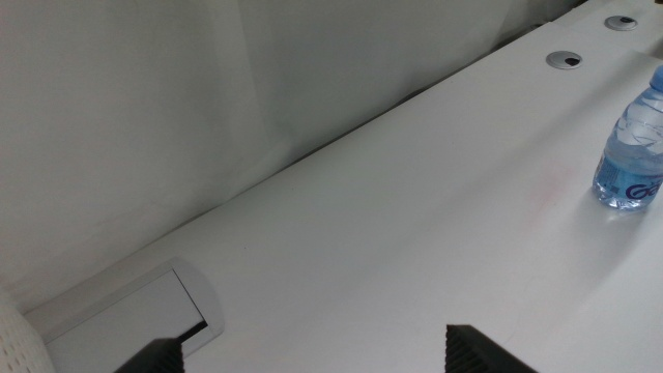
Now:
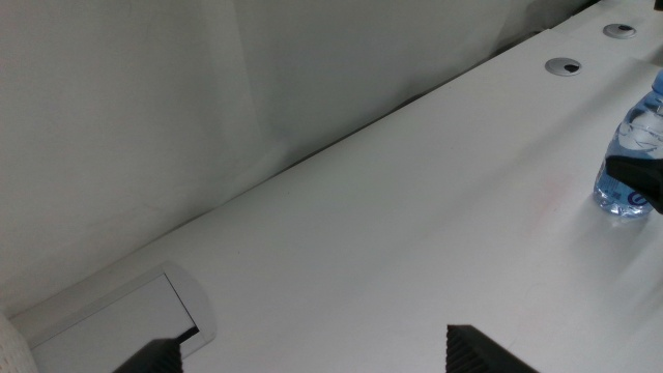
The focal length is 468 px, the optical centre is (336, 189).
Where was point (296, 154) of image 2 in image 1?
[300, 151]
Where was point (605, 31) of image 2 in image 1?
[606, 23]
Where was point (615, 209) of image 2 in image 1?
[614, 203]
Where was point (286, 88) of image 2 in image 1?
[289, 86]
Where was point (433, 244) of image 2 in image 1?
[435, 238]
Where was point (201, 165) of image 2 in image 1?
[207, 163]
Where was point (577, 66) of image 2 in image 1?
[578, 60]
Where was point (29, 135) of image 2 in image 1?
[40, 137]
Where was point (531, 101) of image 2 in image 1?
[532, 95]
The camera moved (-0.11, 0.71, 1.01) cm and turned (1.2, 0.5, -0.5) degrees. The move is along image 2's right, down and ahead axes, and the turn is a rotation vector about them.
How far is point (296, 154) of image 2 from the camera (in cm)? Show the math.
In image 1: (300, 151)
Lens distortion: small
With the camera's turn undone = (300, 151) rotated by (-1.2, -0.5, 0.5) degrees = (296, 160)
Parallax in y = 160 - 154 = 6 px, too small to triangulate
Depth by eye ≈ 60.9 cm
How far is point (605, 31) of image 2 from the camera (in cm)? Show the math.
In image 1: (606, 23)
Lens distortion: small
With the camera's turn undone = (606, 23) rotated by (-1.2, -0.5, 0.5) degrees = (600, 37)
Parallax in y = 37 - 31 = 6 px, too small to triangulate
Depth by eye ≈ 71.9 cm
